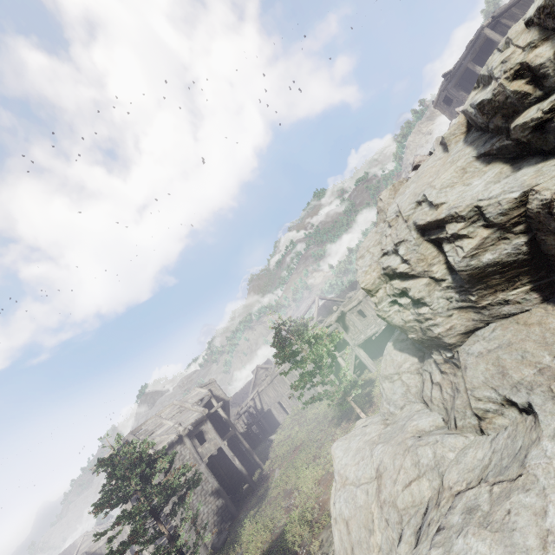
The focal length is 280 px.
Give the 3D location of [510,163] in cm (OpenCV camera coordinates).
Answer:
(404, -198, 481)

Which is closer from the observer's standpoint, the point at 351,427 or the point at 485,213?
the point at 485,213

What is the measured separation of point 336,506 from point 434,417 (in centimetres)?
428

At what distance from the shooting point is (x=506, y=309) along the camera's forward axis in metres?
5.71

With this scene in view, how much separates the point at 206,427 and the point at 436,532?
23293mm

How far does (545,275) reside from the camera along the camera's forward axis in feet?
16.8

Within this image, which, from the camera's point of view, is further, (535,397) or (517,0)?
(517,0)

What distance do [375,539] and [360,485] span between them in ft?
4.54

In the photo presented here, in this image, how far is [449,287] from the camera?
6395 millimetres

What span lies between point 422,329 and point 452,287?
4.78 ft

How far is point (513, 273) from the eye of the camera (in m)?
5.26

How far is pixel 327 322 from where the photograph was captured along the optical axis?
86.3ft

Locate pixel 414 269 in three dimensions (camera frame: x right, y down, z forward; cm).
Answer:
(341, -20, 689)

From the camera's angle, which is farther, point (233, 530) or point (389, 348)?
point (233, 530)

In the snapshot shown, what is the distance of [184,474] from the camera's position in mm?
15039

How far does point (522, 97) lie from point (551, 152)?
935mm

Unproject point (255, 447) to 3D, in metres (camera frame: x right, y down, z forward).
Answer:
(-3.16, 24.21, 39.62)

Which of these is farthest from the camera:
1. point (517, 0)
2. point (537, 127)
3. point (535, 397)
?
point (517, 0)

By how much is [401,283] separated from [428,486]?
4.63m

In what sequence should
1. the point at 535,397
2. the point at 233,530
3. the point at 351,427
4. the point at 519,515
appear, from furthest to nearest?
the point at 233,530, the point at 351,427, the point at 535,397, the point at 519,515

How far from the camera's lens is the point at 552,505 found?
3445 millimetres

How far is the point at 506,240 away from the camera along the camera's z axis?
16.2 feet

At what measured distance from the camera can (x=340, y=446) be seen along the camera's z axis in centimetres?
1029
